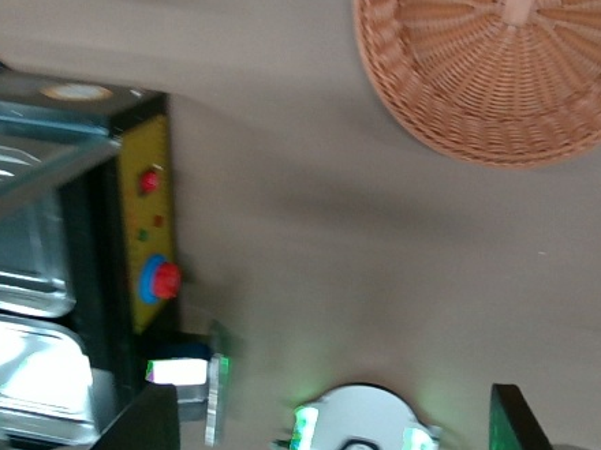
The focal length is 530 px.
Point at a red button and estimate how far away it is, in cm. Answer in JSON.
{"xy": [165, 280], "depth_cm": 61.4}
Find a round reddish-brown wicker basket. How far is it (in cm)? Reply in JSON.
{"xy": [527, 14], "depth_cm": 49.6}
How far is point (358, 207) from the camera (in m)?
0.614
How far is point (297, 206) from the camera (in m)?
0.622
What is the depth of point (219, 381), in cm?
69.6
